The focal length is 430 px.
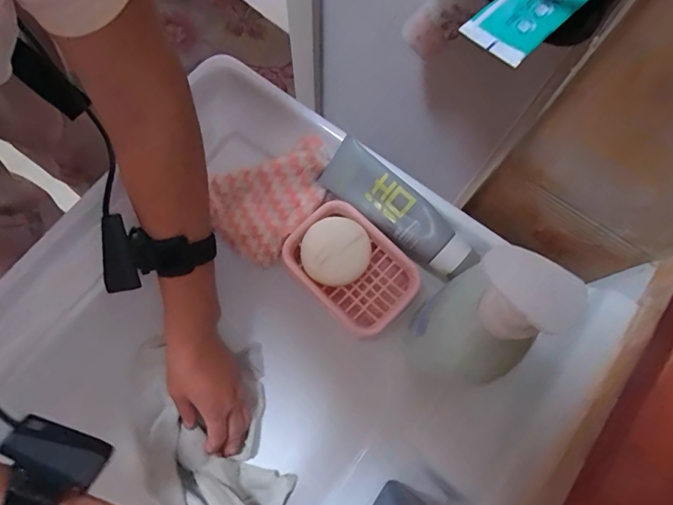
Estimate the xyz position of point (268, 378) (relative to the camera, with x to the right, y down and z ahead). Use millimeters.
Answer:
(-81, 150, 508)

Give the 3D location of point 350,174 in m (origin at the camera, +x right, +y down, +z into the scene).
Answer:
(0.013, -0.076, 0.417)

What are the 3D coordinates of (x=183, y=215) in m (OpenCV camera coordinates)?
(-0.134, -0.032, 0.376)

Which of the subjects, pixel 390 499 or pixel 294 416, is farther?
pixel 294 416

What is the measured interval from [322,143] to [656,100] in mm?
285

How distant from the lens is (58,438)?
320 millimetres

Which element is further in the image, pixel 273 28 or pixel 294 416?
pixel 273 28

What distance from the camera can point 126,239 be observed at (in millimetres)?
384

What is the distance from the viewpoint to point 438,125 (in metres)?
0.707

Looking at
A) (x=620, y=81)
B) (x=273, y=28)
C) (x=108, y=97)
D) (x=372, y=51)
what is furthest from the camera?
(x=273, y=28)

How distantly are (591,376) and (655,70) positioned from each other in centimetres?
23.4

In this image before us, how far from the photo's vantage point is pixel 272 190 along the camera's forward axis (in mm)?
433

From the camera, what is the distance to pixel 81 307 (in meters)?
0.451

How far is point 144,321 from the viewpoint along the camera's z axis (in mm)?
466

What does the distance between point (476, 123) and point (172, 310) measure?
482 millimetres

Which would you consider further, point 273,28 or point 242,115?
point 273,28

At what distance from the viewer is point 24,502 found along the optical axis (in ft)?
0.993

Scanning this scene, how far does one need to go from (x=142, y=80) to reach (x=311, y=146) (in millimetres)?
165

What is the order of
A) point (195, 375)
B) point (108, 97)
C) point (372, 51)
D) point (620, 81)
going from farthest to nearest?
1. point (372, 51)
2. point (195, 375)
3. point (620, 81)
4. point (108, 97)

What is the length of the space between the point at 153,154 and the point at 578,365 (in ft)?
1.271

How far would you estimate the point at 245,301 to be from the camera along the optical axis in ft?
1.664

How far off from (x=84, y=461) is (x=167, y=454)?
0.150 m

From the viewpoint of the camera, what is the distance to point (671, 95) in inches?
12.90
